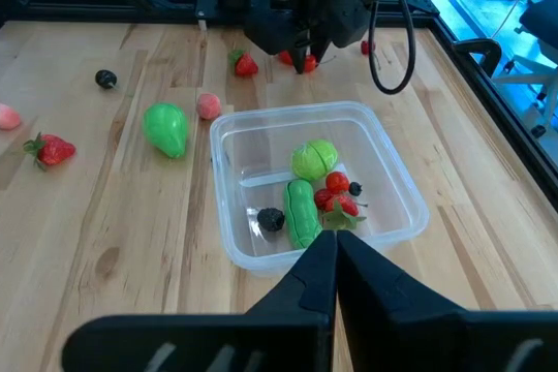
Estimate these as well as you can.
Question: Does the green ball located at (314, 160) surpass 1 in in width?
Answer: yes

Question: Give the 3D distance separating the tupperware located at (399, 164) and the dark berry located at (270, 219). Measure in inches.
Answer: 5.3 in

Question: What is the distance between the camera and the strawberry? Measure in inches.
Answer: 13.8 in

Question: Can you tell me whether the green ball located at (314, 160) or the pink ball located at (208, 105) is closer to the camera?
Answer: the green ball

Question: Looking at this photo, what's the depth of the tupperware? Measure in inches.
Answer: 12.6 in

